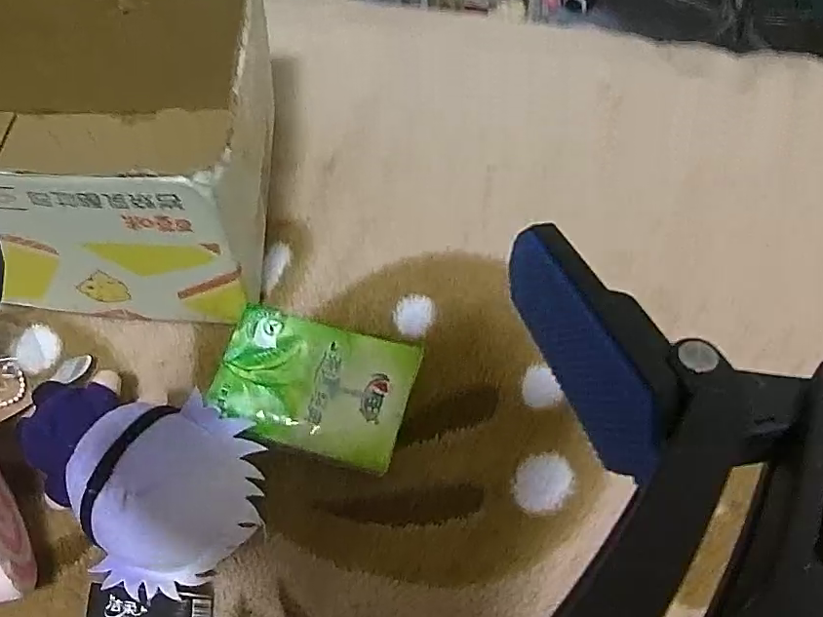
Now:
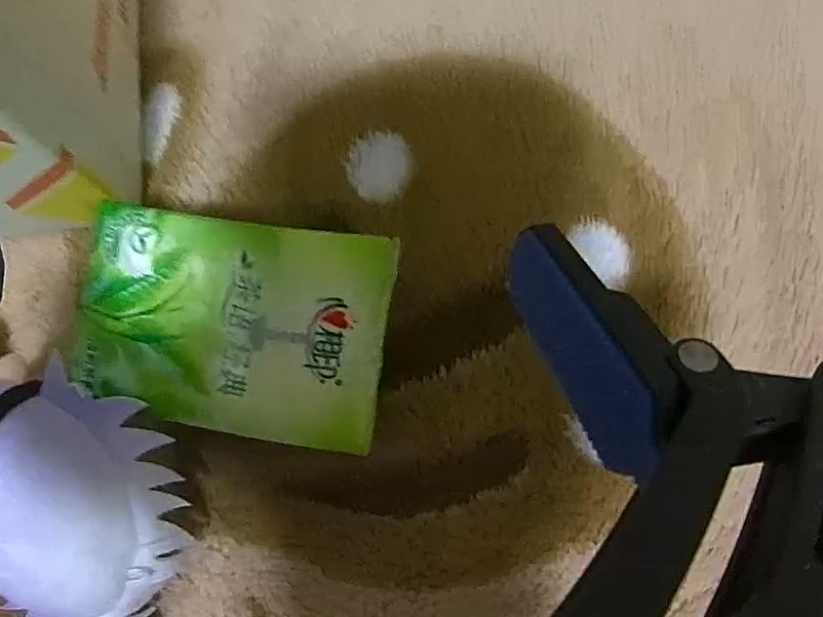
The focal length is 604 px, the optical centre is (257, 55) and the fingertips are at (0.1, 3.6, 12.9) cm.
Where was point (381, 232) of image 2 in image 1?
[414, 345]
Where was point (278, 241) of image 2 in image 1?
[353, 340]
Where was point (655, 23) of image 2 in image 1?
[611, 250]
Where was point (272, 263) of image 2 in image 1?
[348, 351]
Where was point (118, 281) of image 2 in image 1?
[252, 348]
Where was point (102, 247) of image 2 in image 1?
[244, 328]
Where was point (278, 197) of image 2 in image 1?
[348, 322]
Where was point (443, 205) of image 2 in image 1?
[449, 343]
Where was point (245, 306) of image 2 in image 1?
[329, 372]
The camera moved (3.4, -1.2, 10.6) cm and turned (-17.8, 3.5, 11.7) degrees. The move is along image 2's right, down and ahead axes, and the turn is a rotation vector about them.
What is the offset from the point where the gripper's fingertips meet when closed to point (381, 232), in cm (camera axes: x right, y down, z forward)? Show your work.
Same point in image 1: (414, 345)
Lens distortion: too large to triangulate
Depth ~ 16.1 cm
Right of the camera ~ 3.5 cm
Down from the camera ~ 4.9 cm
Offset = (right, down, depth) - fingertips = (3.5, 4.9, 16.1) - (0.1, 3.6, 12.9) = (3.4, 1.3, 3.2) cm
Between the fingers? no
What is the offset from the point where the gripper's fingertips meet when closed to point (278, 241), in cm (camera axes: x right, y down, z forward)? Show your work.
Same point in image 1: (353, 340)
Lens distortion: too large to triangulate
Depth ~ 13.8 cm
Right of the camera ~ 0.5 cm
Down from the camera ~ 4.4 cm
Offset = (right, down, depth) - fingertips = (0.5, 4.4, 13.8) - (0.1, 3.6, 12.9) = (0.4, 0.8, 0.9) cm
Between the fingers? maybe
